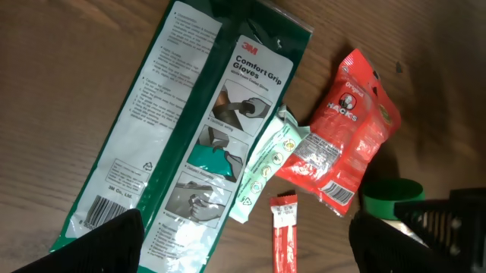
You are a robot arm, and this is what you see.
Query: If this photo were printed on thin paper and viewed through the back against a light, would the pale green sachet @ column 267, row 166 appear to the left or right of the green glove pack?
Result: left
Query: Shove the green glove pack away from the pale green sachet @ column 267, row 166: does it go left or right in this picture?
Result: left
